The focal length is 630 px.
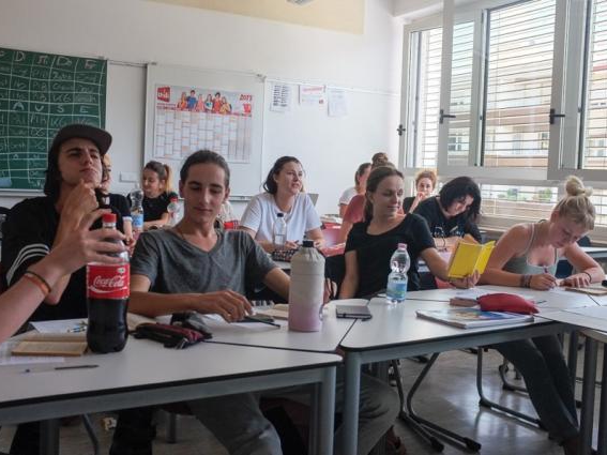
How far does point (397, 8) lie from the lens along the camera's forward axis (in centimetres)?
687

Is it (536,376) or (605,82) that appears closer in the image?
(536,376)

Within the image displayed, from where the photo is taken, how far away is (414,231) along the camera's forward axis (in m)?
2.72

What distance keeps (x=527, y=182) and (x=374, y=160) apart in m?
1.34

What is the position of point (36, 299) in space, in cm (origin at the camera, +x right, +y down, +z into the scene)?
(-55, 15, 131)

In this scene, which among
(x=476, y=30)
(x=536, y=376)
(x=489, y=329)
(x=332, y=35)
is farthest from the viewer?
(x=332, y=35)

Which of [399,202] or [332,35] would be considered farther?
[332,35]

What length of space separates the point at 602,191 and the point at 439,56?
2598 millimetres

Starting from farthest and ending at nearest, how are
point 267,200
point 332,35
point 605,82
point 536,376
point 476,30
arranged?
point 332,35, point 476,30, point 605,82, point 267,200, point 536,376

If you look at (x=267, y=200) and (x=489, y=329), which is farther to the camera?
(x=267, y=200)

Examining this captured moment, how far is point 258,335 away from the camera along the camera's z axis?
169 cm

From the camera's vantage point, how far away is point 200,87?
5967mm

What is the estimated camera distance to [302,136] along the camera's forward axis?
655 centimetres

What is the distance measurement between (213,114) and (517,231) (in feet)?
12.7

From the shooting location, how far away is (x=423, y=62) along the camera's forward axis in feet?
22.6

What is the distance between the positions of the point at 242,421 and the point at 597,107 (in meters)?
4.10

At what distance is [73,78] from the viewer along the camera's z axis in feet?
18.0

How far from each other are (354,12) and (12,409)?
6259 millimetres

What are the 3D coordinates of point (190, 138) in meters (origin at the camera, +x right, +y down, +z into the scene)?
(-1.07, -0.84, 5.97)

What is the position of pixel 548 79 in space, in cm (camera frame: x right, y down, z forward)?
(199, -120, 505)

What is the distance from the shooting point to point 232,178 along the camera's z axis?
616 centimetres

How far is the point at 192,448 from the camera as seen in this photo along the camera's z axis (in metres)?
2.61

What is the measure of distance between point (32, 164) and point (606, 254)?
4594 mm
